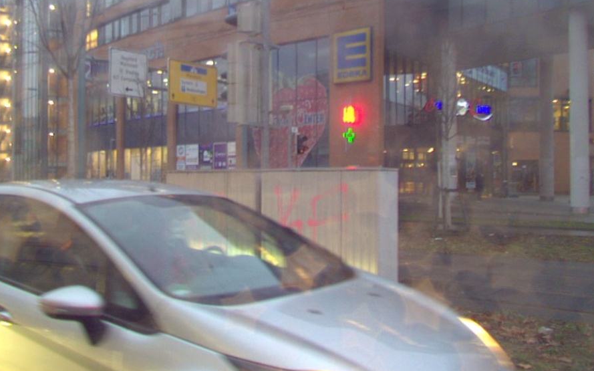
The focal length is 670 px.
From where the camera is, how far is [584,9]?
114 ft

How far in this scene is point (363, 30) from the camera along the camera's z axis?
40.0 meters

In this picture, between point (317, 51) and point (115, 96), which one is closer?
point (115, 96)

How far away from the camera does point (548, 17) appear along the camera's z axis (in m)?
36.9

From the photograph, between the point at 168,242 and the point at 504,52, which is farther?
the point at 504,52

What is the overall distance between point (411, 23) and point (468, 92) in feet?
77.1

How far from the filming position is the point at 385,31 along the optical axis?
43.3 metres

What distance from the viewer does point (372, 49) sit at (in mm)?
39947

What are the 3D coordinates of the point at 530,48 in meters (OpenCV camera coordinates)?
(14.51, -8.47, 45.05)

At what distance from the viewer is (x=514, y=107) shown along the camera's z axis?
64.1 metres

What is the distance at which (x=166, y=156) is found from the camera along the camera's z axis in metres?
51.6

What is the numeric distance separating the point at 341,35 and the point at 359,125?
537 centimetres

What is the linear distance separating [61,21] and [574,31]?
105ft

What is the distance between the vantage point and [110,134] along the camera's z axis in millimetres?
57729

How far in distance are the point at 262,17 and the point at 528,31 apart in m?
34.1

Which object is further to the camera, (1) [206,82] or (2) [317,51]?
(2) [317,51]

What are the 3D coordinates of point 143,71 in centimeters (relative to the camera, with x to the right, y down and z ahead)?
(-717, -518, 3044)

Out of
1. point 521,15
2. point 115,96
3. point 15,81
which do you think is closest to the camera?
point 115,96

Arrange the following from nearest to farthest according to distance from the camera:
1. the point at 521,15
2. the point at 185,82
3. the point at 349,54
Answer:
1. the point at 185,82
2. the point at 521,15
3. the point at 349,54

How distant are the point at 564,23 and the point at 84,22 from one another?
115 ft

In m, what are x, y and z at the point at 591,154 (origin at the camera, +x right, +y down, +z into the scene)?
(13.93, -1.47, 34.93)

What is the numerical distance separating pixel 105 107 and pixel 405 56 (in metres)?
27.1

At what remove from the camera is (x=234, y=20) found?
934 centimetres
